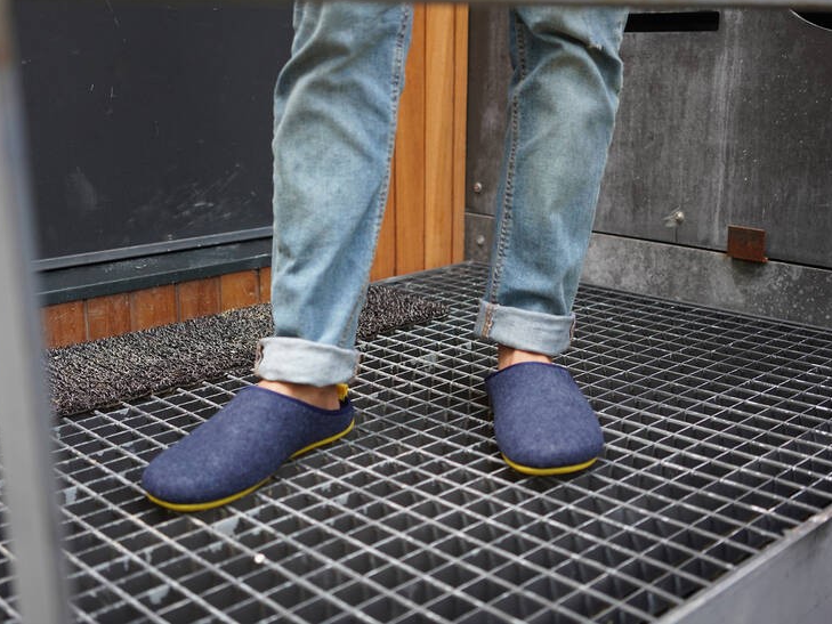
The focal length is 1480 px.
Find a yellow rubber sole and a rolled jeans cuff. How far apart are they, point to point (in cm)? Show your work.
Yellow rubber sole: pixel (244, 491), depth ≈ 162.1 cm
Rolled jeans cuff: pixel (305, 362), depth ≈ 166.8 cm
Offset in the image plane ≈ 15.2 cm
Depth offset = 166.8 - 162.1 = 4.7 cm
Straight-line distance = √(offset in the image plane² + depth offset²) = √(15.2² + 4.7²) = 15.9 cm
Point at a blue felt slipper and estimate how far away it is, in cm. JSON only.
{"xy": [242, 448], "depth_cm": 161.5}
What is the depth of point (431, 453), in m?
1.758
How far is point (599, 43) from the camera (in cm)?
175.8
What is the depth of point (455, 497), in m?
1.641
